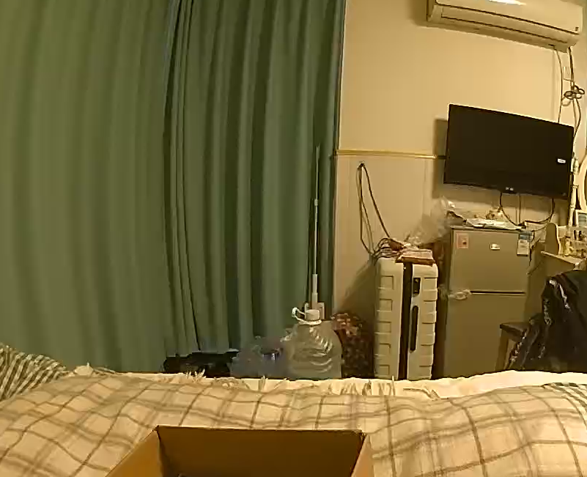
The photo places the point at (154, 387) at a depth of 0.7 m.
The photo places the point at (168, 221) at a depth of 2.5 m.
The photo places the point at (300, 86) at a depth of 2.4 m.
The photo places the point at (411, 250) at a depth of 2.1 m.
